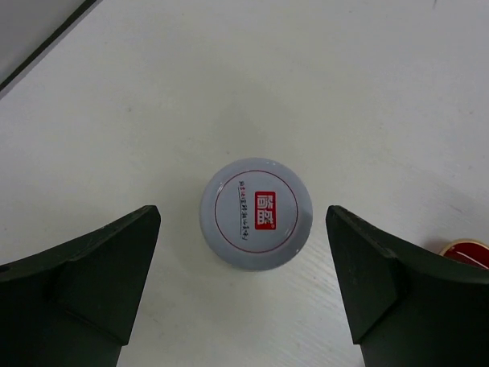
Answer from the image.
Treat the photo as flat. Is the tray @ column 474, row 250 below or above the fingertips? Below.
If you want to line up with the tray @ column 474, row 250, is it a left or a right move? Right.
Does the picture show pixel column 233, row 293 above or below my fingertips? Below.
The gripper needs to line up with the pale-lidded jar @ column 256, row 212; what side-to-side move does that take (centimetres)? 0.7 cm right.
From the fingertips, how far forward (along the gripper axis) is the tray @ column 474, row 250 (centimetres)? 3.1 cm.
